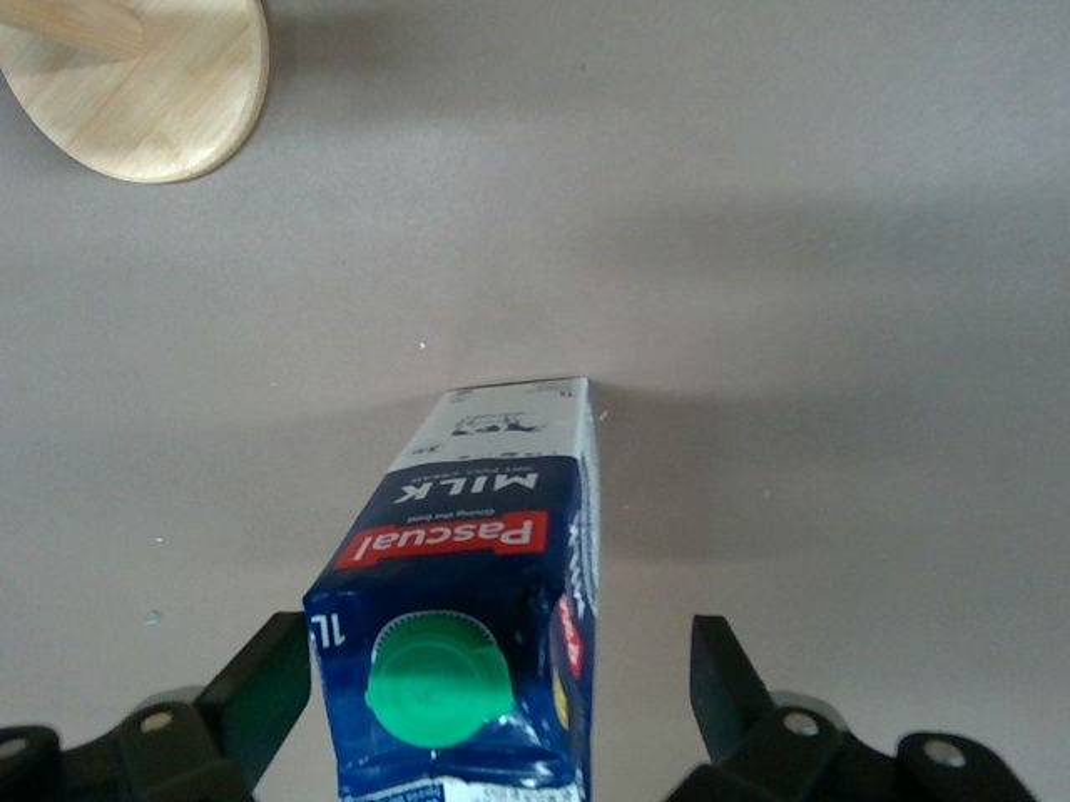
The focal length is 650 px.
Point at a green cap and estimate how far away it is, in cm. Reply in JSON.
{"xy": [440, 684], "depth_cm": 15.4}
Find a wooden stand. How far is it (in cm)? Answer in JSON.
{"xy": [146, 87], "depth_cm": 29.6}
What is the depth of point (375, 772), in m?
0.164
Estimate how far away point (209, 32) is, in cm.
28.8
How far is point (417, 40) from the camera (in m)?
0.293
